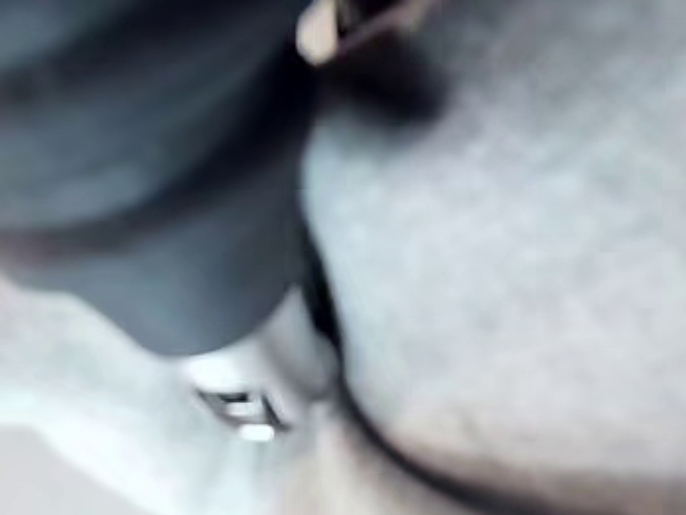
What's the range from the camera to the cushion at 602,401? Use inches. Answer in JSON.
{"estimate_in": 2.5}

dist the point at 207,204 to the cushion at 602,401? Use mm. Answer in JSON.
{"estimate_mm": 45}

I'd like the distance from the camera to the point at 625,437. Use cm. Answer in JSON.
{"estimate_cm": 6.3}

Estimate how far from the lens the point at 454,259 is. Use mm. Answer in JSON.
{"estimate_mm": 71}

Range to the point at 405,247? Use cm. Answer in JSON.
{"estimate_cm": 7.4}

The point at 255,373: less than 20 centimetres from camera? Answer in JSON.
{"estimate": true}

